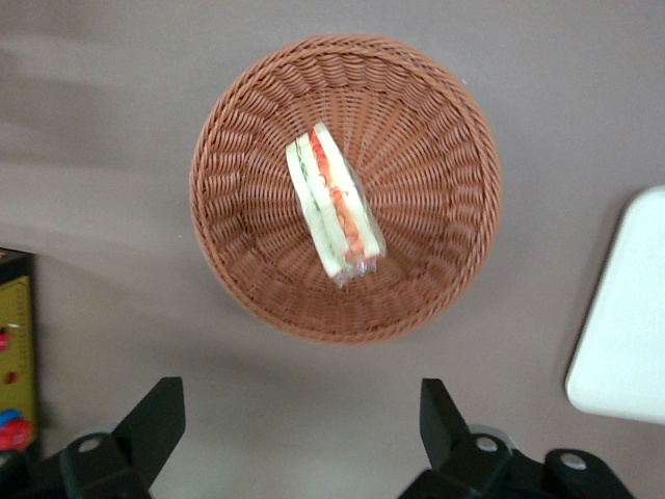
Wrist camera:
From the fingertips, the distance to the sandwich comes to 8 inches.
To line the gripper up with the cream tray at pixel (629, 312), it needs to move 14 inches to the right.
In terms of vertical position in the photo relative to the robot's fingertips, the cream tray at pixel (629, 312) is further up.
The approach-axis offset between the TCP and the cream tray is 11 inches.
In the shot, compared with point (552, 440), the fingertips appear higher.
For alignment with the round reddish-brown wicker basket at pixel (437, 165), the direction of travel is right.
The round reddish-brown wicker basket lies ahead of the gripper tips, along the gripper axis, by 10 inches.
